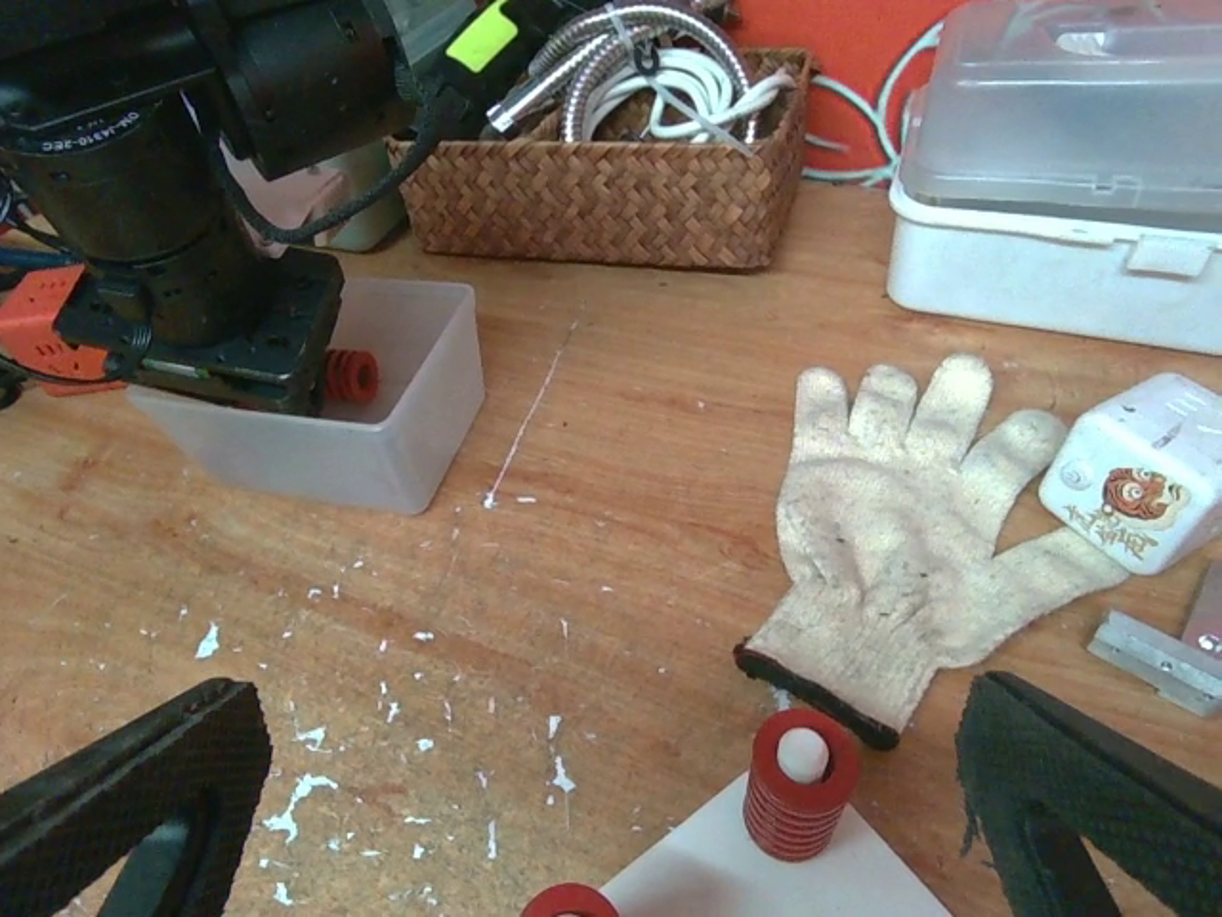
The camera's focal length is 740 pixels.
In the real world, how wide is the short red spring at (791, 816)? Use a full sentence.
For the short red spring at (791, 816), the width is 2.7 cm.

